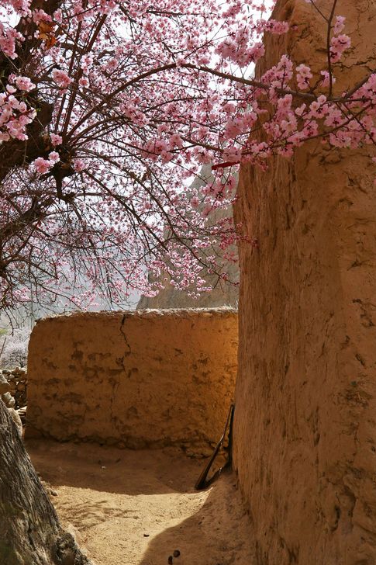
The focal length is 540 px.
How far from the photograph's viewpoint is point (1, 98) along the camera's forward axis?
192 cm

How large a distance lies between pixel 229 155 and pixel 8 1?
4.05 ft

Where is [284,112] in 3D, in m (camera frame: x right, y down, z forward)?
(0.39, -0.69, 2.17)

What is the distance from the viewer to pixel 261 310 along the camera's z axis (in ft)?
10.2

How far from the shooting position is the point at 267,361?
2.91 m

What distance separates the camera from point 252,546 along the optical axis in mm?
3045

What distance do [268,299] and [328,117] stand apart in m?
1.11

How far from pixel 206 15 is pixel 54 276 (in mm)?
3171

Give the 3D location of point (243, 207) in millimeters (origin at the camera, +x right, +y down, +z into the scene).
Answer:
(380, -512, 3695)

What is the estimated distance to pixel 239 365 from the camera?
403 centimetres

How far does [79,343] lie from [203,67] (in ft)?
13.8

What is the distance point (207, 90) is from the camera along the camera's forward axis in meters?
3.70

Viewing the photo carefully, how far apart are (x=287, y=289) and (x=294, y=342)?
0.26 meters

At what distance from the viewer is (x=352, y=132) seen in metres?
2.04

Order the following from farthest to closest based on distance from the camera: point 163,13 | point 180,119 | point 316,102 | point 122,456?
point 122,456 > point 163,13 > point 180,119 > point 316,102

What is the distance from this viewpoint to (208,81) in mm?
3703

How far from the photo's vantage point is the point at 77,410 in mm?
5843

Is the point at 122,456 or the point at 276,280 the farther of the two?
the point at 122,456

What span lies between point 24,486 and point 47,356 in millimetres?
3295

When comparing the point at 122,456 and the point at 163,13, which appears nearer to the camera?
the point at 163,13

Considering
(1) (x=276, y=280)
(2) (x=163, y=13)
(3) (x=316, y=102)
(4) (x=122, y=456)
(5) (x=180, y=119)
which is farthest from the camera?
(4) (x=122, y=456)

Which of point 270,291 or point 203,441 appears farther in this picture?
point 203,441

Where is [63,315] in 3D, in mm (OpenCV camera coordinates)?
(-1377, 363, 5998)
